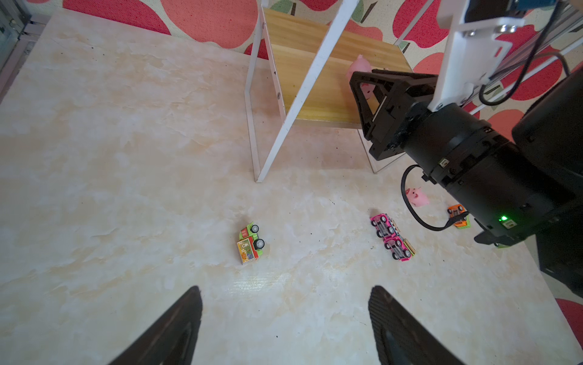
### Give the 3D distance separating the spot at pixel [107, 18] and the yellow-green truck near [251, 242]. Answer in mm.
Estimated: 501 millimetres.

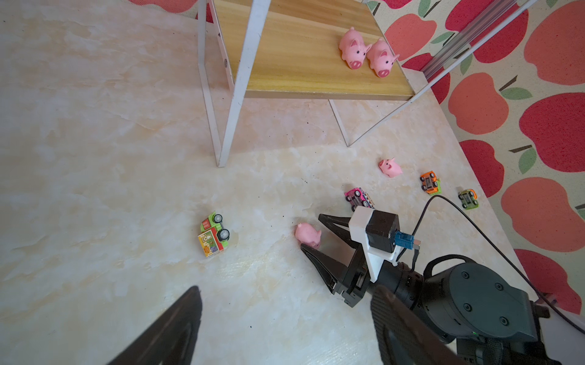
### Give the 3D distance separating the spot at pixel [341, 40] and the pig near [306, 231]. Answer in mm.
Estimated: 268 millimetres.

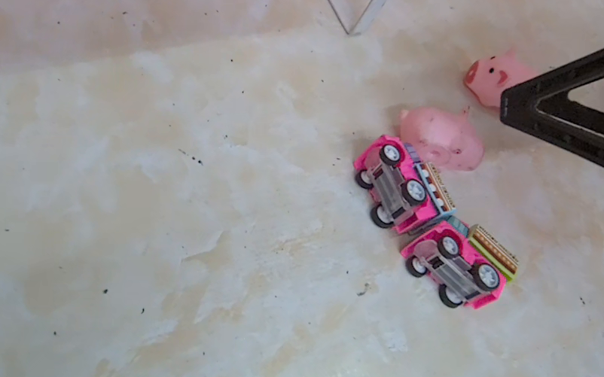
### Give the 3D distance separating the spot at pixel [412, 21] and the spot at pixel [108, 172]. Answer in mm.
Estimated: 242 millimetres.

